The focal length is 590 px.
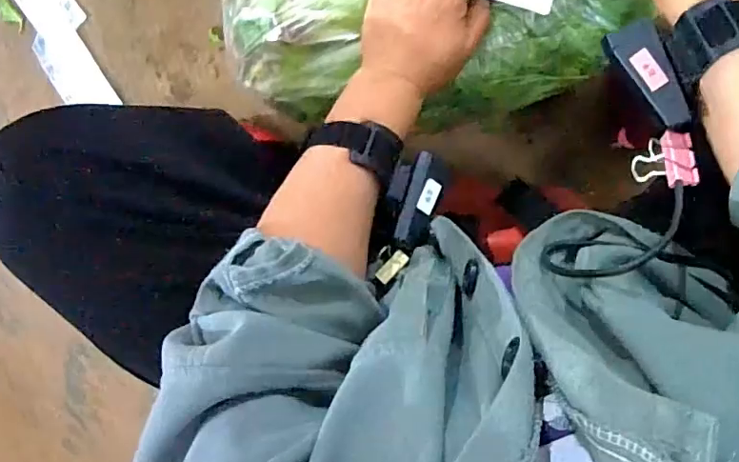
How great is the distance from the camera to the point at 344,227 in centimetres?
35.7

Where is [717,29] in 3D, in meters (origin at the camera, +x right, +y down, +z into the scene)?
(0.194, -0.114, 0.274)

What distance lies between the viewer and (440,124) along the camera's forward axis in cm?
47.5

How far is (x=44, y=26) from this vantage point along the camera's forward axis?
2.245 ft

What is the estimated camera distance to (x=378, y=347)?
0.878ft

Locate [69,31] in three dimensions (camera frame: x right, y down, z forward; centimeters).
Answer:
(-42.0, -25.5, 68.8)

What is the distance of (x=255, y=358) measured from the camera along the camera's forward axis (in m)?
0.268

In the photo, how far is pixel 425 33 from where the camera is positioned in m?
0.401

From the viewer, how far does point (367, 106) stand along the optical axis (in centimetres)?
38.7

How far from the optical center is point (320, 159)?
36.5cm

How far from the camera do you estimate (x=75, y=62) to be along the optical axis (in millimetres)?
695
